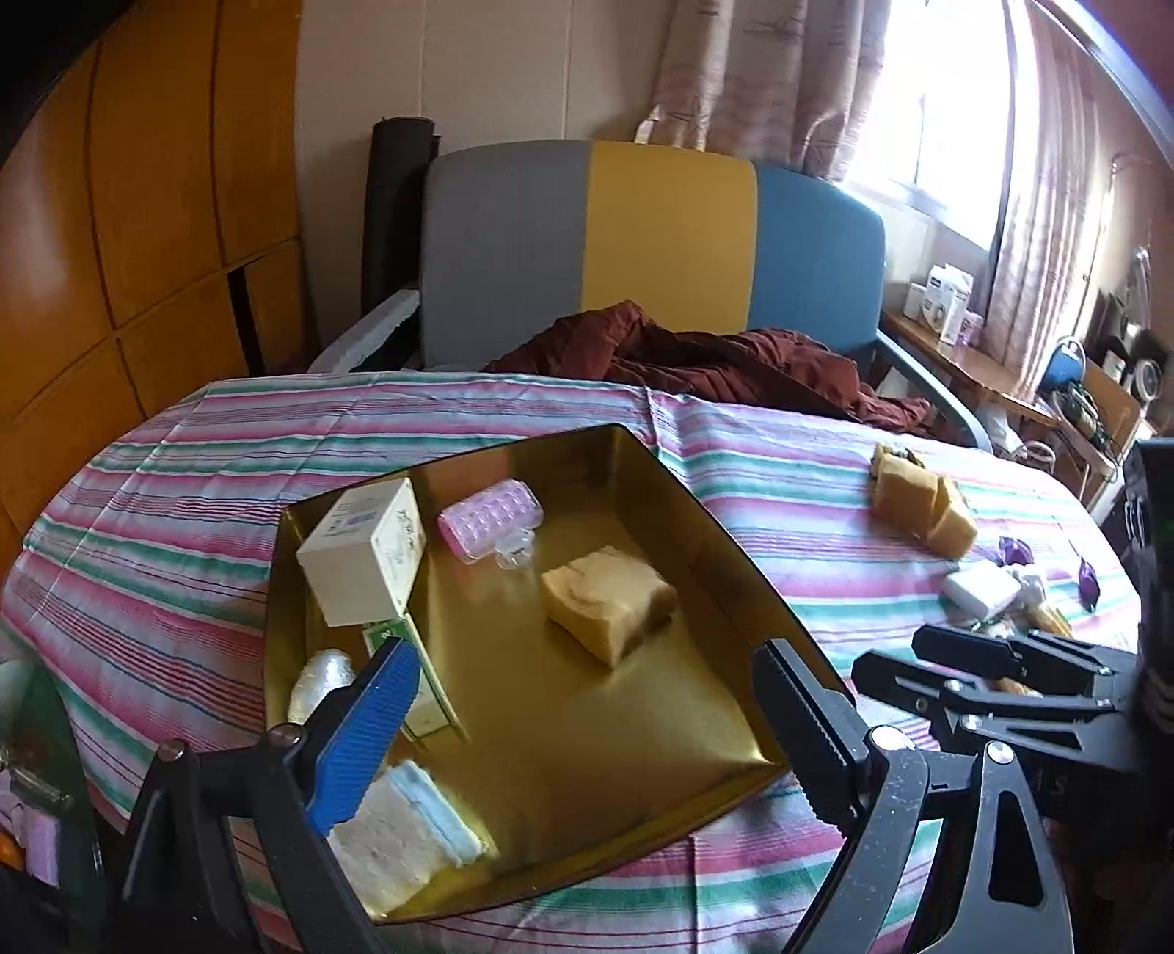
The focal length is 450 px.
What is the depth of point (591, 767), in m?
0.213
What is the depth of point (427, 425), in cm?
44.5
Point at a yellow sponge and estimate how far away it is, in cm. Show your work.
Pixel: (608, 601)
Endpoints: (569, 561), (644, 637)
Size in pixels = sqrt((644 - 569)**2 + (637 - 561)**2) = 107 px
Actual size ~ 6.5 cm
Distance from the camera = focal length * actual size / size in pixels = 450 * 6.5 / 107 = 27.3 cm
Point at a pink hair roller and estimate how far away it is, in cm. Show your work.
Pixel: (487, 517)
Endpoints: (452, 551), (541, 507)
Size in pixels = sqrt((541 - 452)**2 + (551 - 507)**2) = 99 px
Actual size ~ 7.0 cm
Distance from the camera = focal length * actual size / size in pixels = 450 * 7.0 / 99 = 31.8 cm
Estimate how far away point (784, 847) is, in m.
0.174
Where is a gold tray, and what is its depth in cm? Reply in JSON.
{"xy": [715, 533], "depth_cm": 27.8}
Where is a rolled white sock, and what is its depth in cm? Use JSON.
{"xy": [400, 829], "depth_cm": 14.4}
